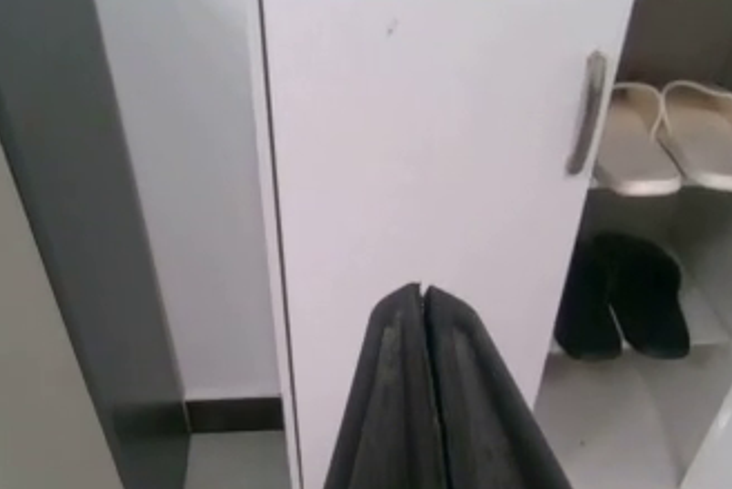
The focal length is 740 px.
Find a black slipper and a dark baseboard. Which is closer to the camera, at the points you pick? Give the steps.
Black slipper: pixel (646, 277), depth ~ 86.5 cm
Dark baseboard: pixel (235, 414), depth ~ 116.8 cm
Compare the depths: 86.5 < 116.8
Closer to the camera: black slipper
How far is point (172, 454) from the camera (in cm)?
104.2
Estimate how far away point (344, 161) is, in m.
0.556
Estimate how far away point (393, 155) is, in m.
0.555
